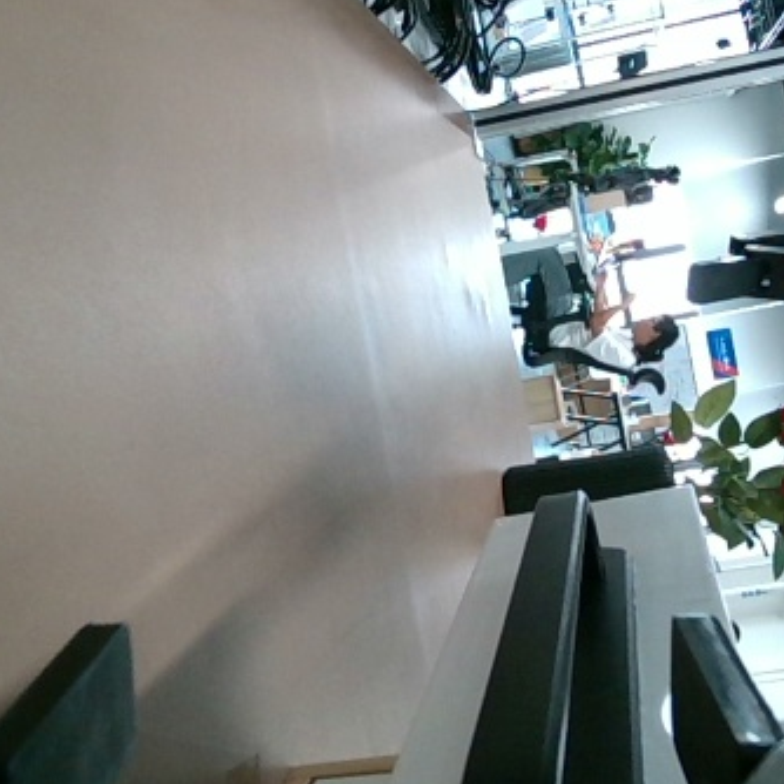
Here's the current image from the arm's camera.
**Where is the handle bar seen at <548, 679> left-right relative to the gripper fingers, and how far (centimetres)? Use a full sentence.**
Measured left/right from the fingertips, the handle bar seen at <548, 679> sits 2.7 cm to the right.

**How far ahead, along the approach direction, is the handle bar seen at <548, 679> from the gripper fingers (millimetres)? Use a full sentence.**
Counting only the direction the gripper points, the handle bar seen at <548, 679> is ahead of the jaw tips by 18 mm.

